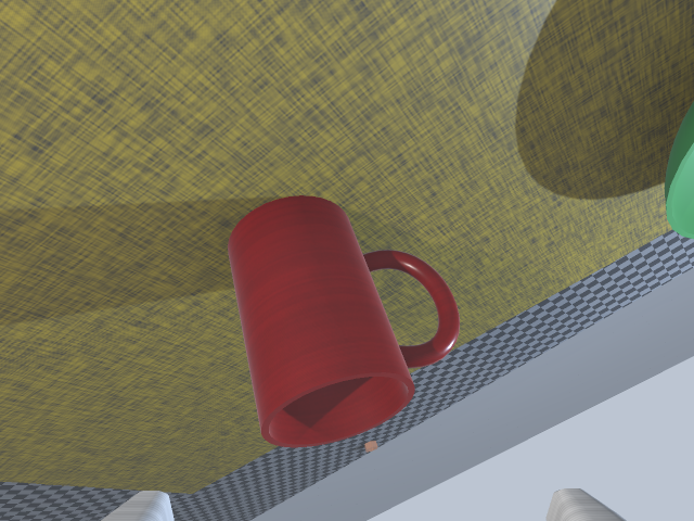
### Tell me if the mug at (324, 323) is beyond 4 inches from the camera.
yep

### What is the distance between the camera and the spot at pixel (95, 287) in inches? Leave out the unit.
9.8

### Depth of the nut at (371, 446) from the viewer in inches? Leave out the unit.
21.6

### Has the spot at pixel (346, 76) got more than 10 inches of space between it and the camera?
nope

